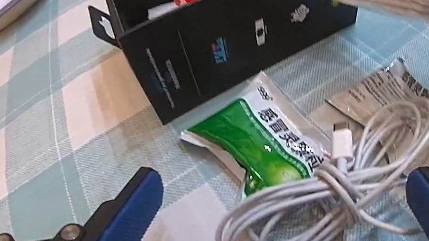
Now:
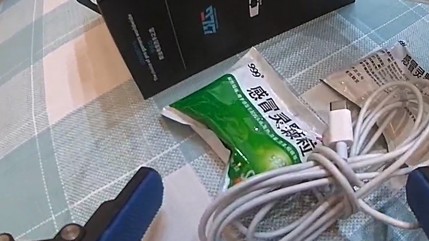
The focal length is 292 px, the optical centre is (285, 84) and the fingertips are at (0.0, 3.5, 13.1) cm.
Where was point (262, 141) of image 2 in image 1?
[274, 159]
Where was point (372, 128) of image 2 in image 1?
[376, 146]
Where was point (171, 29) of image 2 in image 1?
[186, 60]
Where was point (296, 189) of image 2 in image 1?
[303, 200]
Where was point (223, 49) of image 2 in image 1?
[233, 75]
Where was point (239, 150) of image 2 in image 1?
[253, 169]
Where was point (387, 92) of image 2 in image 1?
[389, 111]
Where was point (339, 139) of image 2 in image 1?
[340, 156]
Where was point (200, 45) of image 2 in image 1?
[212, 73]
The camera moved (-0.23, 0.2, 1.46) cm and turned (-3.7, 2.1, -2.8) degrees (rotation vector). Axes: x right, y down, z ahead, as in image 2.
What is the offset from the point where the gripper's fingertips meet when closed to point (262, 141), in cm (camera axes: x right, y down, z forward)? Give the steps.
Match in image 1: (274, 159)
Lens distortion: small
With the camera's turn undone = (274, 159) rotated by (3.7, -2.1, 2.8) degrees = (260, 138)
Parallax in y = 138 − 141 = -3 px, too small to triangulate
Depth by eye ≈ 13.7 cm
Right of the camera = (x − centre x) × depth ÷ focal length = (262 − 285) × 13.7 ÷ 292 = -1.1 cm
Down from the camera = (y − centre y) × depth ÷ focal length = (141 − 84) × 13.7 ÷ 292 = 2.7 cm
From the fingertips = (right, down, depth) − fingertips = (-1.1, 2.7, 13.7) − (0.0, 3.5, 13.1) = (-1.1, -0.8, 0.6) cm
Between the fingers? maybe
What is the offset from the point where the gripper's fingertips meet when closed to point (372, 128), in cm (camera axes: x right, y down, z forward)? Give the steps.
Match in image 1: (376, 146)
Lens distortion: too large to triangulate
Depth by eye ≈ 14.8 cm
Right of the camera ≈ 4.6 cm
Down from the camera ≈ 2.3 cm
From the fingertips = (right, down, depth) − fingertips = (4.6, 2.3, 14.8) − (0.0, 3.5, 13.1) = (4.6, -1.2, 1.7) cm
Between the fingers? no
